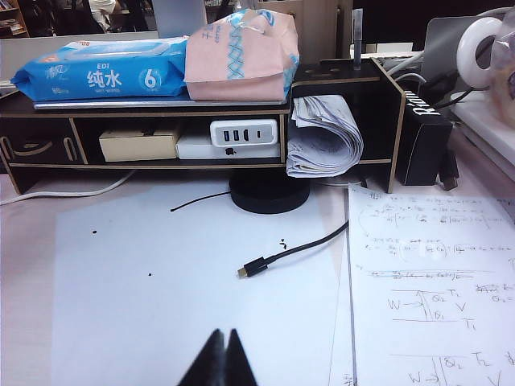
In the gripper frame, the vertical correction needed to align with the pink pack seen at <242, 48> is 0.9 cm up.
The axial distance from the jaws to the white sheet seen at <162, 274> is 18.4 cm.
In this image, the depth of the handwritten page is roughly 31.7 cm.
In the pointing direction, the distance still to close between the jaws and the blue wipes pack seen at <100, 76> is 34.6 cm.
The along-axis distance from the fingertips to the pink pack seen at <242, 48> works out to 34.5 cm.
